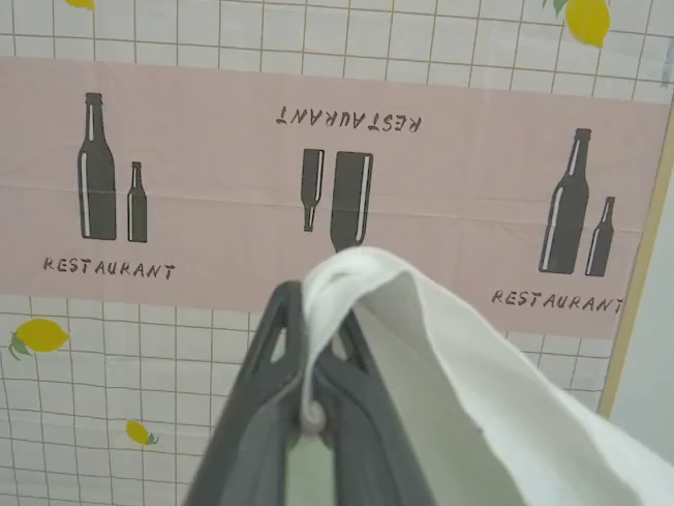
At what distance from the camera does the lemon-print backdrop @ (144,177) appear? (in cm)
62.1 cm.

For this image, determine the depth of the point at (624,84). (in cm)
64.3 cm.

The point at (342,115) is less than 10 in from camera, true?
No.

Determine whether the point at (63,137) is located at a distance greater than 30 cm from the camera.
Yes.

